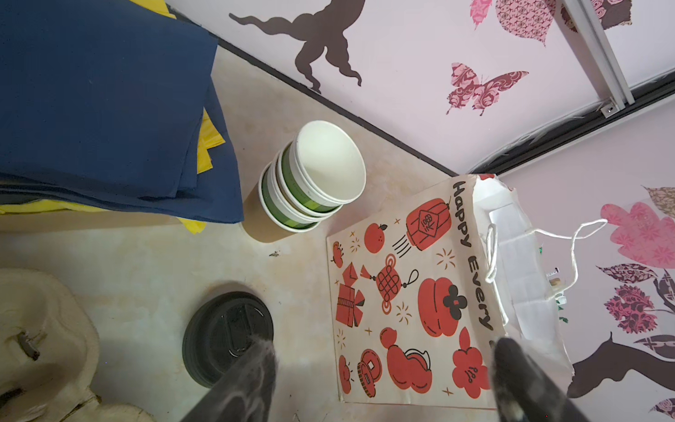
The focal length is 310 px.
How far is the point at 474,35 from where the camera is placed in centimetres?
51.8

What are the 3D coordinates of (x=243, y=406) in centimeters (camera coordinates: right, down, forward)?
(-2.2, 4.4, 8.3)

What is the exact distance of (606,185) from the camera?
623 millimetres

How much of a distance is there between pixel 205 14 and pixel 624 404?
99.4cm

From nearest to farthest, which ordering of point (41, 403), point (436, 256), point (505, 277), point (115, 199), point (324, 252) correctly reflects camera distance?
point (41, 403) → point (115, 199) → point (436, 256) → point (505, 277) → point (324, 252)

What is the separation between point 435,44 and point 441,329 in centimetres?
47.2

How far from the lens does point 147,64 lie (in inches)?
13.84

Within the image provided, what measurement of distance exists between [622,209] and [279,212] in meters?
0.731

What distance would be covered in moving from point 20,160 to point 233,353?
0.237 meters

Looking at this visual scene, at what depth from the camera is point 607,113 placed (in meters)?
0.616

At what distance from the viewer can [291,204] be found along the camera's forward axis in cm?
32.3

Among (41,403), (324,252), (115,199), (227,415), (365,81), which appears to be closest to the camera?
(227,415)

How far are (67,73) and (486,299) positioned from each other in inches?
17.19

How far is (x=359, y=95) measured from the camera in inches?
25.49

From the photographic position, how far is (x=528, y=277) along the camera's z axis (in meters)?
0.355

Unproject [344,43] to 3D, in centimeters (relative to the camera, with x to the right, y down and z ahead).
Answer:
(1.5, -28.6, 54.0)

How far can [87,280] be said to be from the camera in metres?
0.323

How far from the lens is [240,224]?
1.390ft

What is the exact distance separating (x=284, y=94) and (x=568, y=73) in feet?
1.958

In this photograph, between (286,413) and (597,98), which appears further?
(597,98)

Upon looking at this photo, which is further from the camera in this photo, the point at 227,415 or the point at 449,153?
the point at 449,153

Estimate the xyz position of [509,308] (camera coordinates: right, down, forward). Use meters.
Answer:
(0.218, 0.114, 0.367)

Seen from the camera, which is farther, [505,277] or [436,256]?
[505,277]
